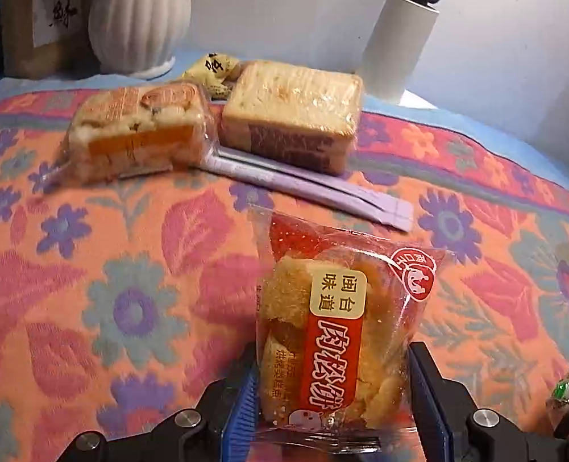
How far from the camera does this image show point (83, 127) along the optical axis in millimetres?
153

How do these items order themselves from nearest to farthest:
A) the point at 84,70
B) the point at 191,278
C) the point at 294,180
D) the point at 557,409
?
the point at 557,409
the point at 191,278
the point at 294,180
the point at 84,70

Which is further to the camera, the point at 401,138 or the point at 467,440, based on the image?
the point at 401,138

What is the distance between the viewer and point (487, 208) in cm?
22.2

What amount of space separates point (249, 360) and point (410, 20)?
10.80 inches

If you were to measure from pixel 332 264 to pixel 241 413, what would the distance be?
49 millimetres

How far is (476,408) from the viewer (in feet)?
0.234

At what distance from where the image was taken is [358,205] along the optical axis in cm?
18.7

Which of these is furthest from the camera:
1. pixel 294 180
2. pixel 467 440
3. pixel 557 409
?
pixel 294 180

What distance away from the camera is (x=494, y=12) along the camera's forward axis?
0.907 feet

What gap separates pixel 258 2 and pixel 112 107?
0.734 feet

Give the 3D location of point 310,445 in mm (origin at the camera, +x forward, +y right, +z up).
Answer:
(104, 7, -74)

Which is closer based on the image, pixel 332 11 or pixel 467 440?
pixel 467 440

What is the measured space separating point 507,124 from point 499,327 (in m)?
0.343

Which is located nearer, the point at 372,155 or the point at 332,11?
the point at 372,155

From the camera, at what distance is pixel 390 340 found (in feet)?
0.308

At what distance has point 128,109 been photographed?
0.535ft

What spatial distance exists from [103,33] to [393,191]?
0.261 metres

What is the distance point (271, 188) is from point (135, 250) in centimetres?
8.1

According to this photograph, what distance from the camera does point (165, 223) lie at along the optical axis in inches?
6.36

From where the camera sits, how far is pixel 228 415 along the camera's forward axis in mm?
78

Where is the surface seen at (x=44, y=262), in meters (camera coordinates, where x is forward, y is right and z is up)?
(0.131, -0.110, -0.011)

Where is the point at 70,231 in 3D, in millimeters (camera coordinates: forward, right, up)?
(146, -103, 2)
